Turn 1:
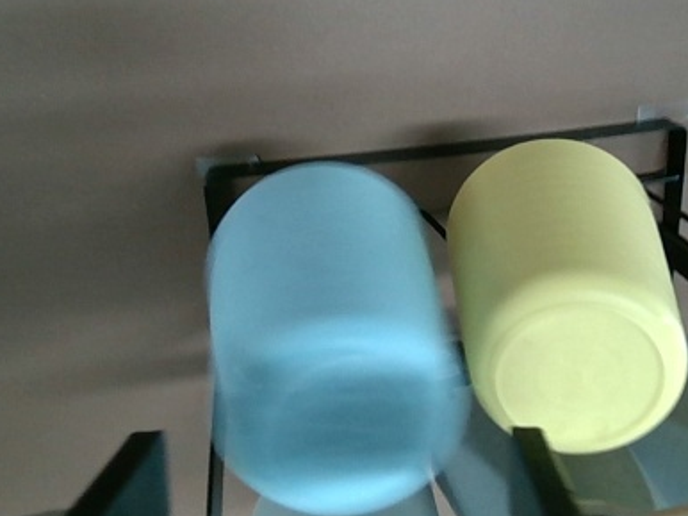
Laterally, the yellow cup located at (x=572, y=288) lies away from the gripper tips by 5.9cm to the right.
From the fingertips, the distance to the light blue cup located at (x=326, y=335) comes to 3.0cm.
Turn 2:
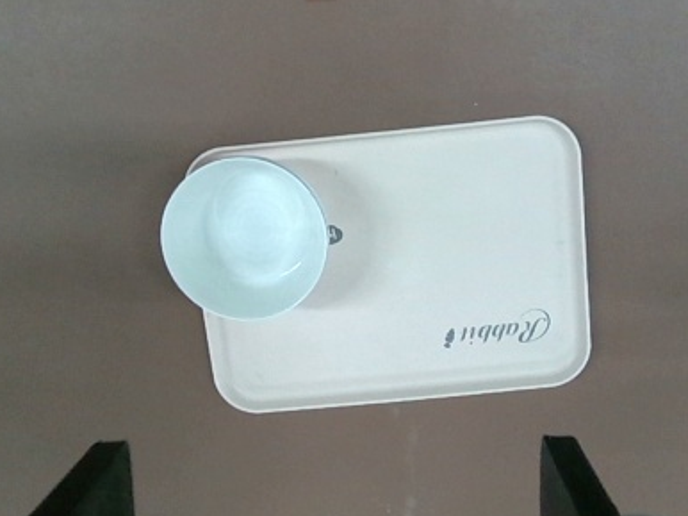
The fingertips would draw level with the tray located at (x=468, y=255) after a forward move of 38.2cm.
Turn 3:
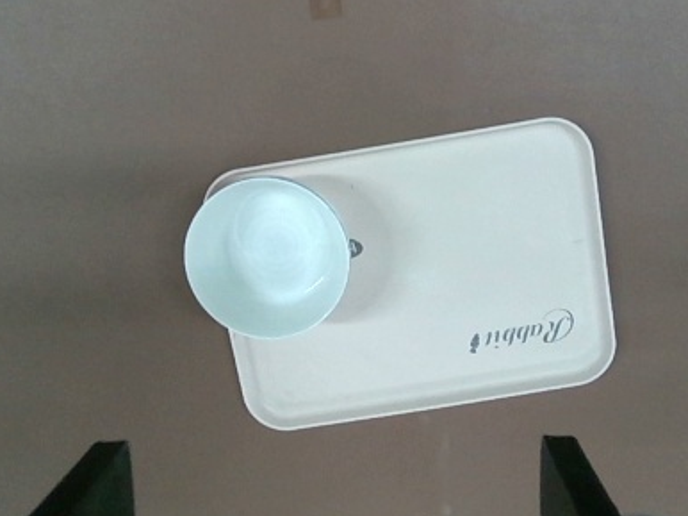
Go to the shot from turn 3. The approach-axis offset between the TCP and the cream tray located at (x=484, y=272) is 38.6cm.
